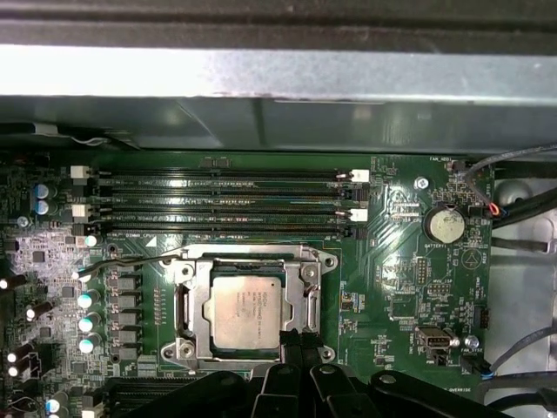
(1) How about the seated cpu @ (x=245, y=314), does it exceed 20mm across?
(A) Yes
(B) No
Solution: A
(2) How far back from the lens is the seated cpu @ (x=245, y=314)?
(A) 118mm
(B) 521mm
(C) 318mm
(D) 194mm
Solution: D
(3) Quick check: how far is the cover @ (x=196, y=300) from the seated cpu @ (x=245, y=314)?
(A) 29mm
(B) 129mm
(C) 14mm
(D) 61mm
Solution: A
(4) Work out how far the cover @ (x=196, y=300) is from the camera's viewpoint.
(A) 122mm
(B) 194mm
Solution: B
